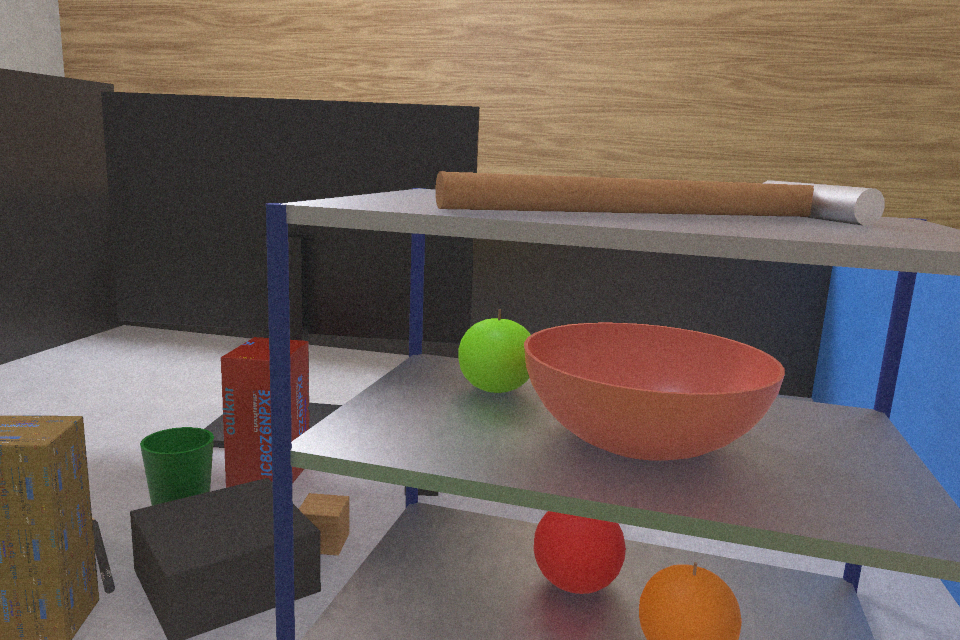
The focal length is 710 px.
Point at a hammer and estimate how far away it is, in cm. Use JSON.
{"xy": [657, 196], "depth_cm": 51.0}
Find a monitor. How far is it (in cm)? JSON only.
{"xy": [280, 152], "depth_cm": 93.5}
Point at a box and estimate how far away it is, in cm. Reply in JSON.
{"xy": [217, 557], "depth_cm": 59.3}
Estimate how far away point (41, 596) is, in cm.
55.8
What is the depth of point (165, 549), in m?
0.601
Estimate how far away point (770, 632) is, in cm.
60.9
